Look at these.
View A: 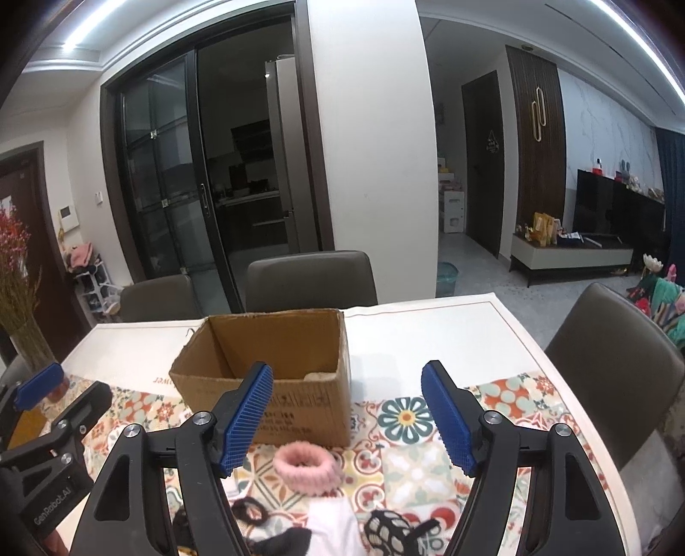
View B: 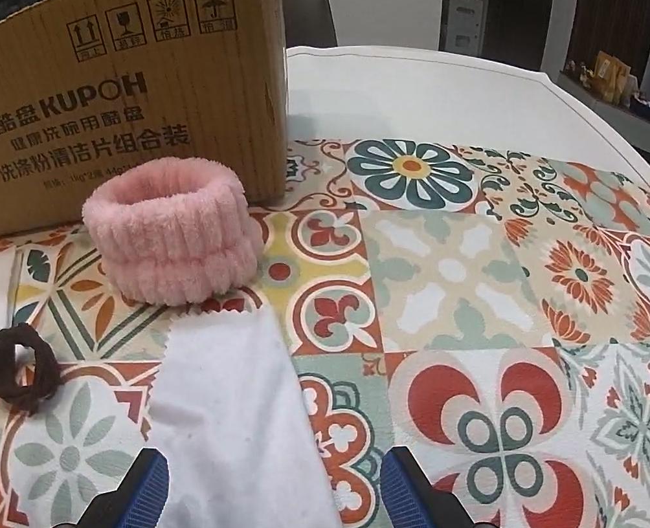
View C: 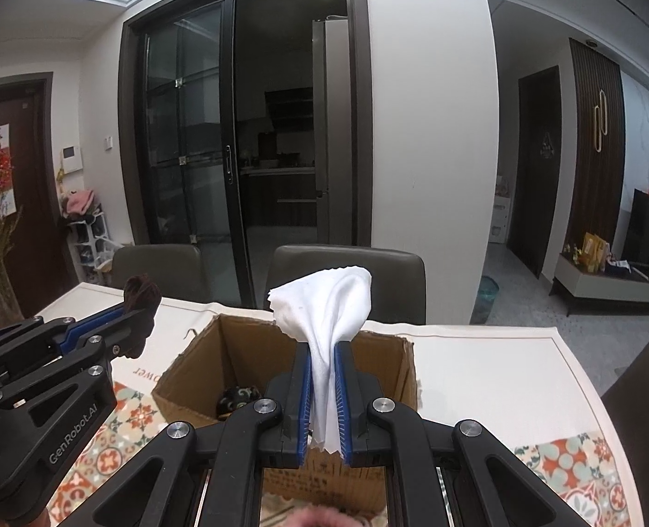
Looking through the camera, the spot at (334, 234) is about one hundred fifty-eight centimetres away.
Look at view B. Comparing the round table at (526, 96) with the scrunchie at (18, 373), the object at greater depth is the round table.
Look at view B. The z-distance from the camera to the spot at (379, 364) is sixteen centimetres.
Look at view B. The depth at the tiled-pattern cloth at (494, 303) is nineteen centimetres.
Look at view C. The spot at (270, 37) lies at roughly two hundred thirty-three centimetres from the camera.
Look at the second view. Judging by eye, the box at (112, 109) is eighteen centimetres from the camera.
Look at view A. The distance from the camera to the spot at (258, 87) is two hundred forty-four centimetres.
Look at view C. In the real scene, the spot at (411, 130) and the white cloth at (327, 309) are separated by one hundred nineteen centimetres, point to point.
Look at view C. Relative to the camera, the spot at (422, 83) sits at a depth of one hundred centimetres.
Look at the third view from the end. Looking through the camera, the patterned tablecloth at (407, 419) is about thirty-six centimetres away.
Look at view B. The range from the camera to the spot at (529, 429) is fourteen centimetres.
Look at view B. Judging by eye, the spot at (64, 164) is nineteen centimetres from the camera.
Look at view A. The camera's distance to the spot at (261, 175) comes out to three hundred sixteen centimetres.
